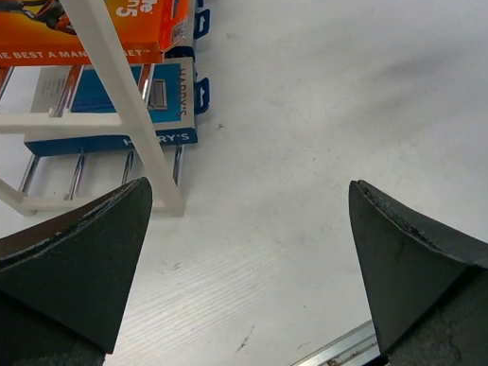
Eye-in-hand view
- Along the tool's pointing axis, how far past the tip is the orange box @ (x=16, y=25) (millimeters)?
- 165 mm.
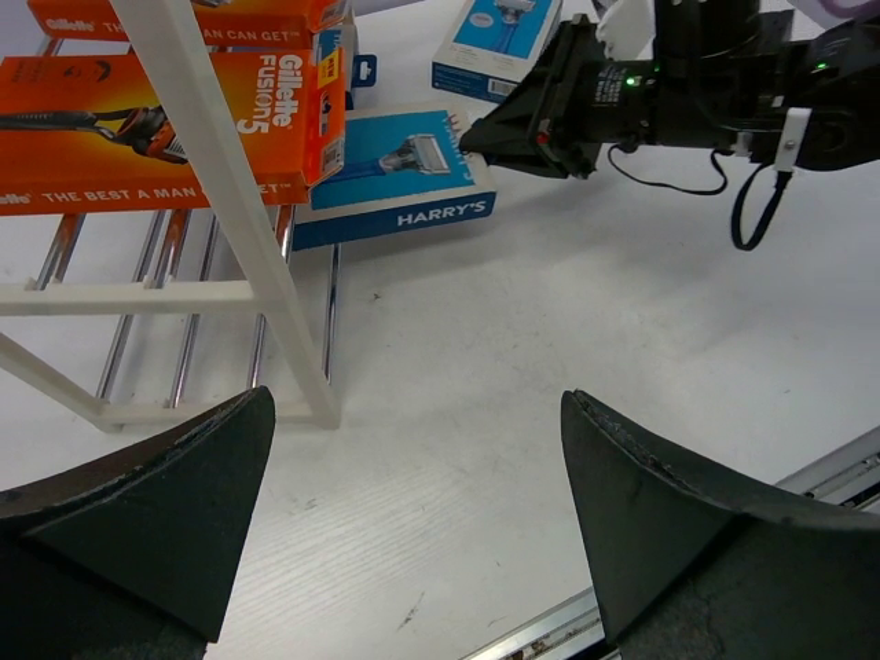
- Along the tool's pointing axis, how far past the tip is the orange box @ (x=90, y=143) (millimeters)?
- 168 mm.
